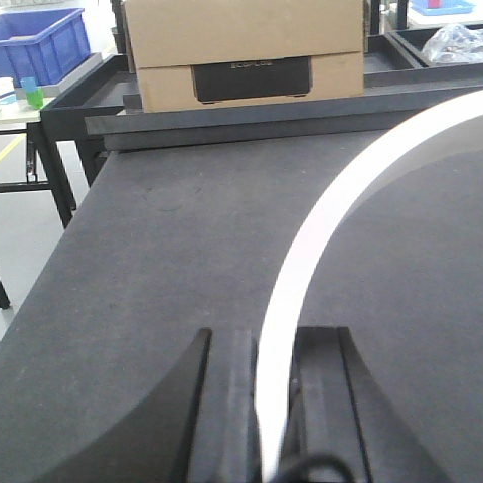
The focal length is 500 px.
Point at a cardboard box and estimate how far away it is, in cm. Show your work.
Location: (245, 41)
Edges: (134, 56), (363, 56)
Apparent span = 363 − 134 = 229 px
True span ≈ 46.2 cm
Distance from the camera = focal length × true span / apparent span = 500 × 46.2 / 229 = 100.9 cm
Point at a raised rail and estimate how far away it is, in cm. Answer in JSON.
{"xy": [256, 126], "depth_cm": 106.3}
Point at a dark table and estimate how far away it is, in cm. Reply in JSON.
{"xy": [155, 263], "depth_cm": 71.7}
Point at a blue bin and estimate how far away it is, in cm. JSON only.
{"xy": [23, 45], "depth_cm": 154.1}
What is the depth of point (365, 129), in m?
1.076
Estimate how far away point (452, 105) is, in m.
0.128
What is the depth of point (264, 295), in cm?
63.2
